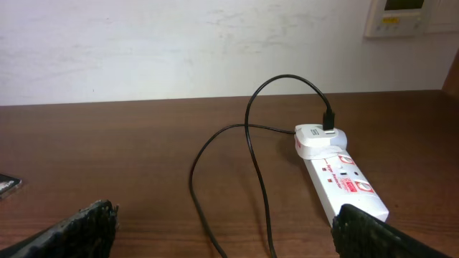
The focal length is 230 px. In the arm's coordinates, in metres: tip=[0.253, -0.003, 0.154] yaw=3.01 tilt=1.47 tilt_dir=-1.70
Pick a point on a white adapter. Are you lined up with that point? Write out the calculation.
White adapter: pixel (341, 185)
Where the gripper would land, going straight down: below the image
Gap right in the image ≈ 0.137 m
Gap up in the image ≈ 0.155 m
Image right, in the arm's axes = (cos(yaw), sin(yaw)) = (cos(3.01), sin(3.01)) = (-0.991, 0.131)
Image up, in the arm's axes = (-sin(yaw), cos(yaw)) = (-0.131, -0.991)
Move = gap right · image right + gap up · image up = 0.137 · (-0.991, 0.131) + 0.155 · (-0.131, -0.991) = (-0.156, -0.136) m
Target = tip + move = (0.253, -0.003) + (-0.156, -0.136) = (0.097, -0.139) m
Length of the move = √((-0.156)² + (-0.136)²) = 0.207 m
Lined up (within 0.02 m)? 0.207 ≥ 0.02, so no
